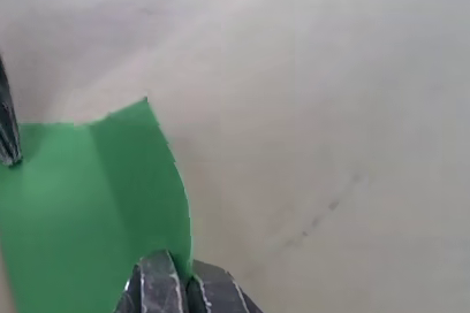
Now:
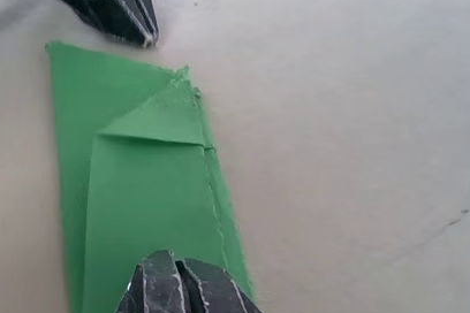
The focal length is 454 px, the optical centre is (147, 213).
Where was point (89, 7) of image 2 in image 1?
moved
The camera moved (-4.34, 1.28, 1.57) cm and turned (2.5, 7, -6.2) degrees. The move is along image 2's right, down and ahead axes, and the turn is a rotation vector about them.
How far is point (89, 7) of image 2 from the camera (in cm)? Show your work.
In image 1: it moved, so can't triangulate
Estimated depth ≈ 16.4 cm
